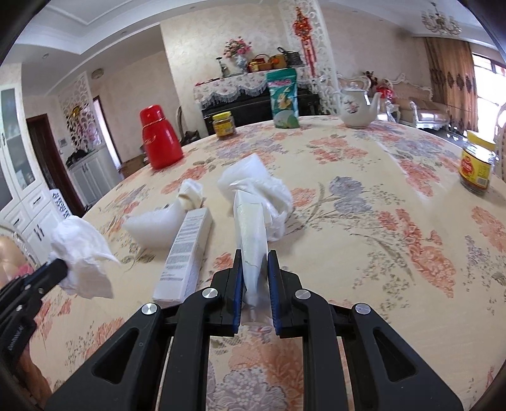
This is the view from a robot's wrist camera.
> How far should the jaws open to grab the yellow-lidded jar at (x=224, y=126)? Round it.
I'd put it at 0.09 m.
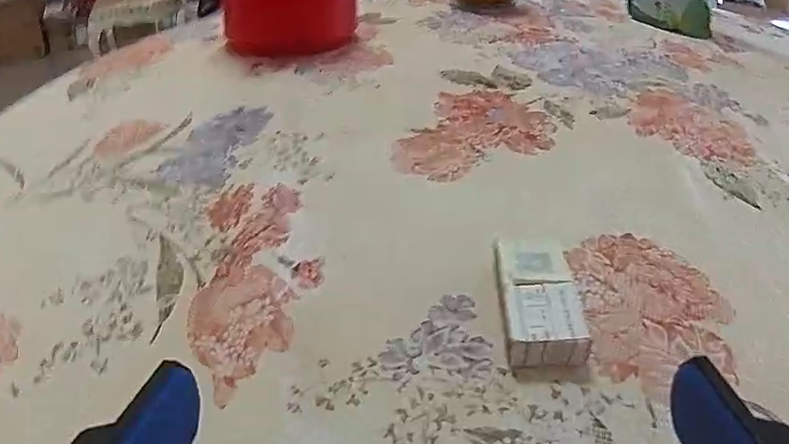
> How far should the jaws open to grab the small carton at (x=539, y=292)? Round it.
I'd put it at 0.03 m.
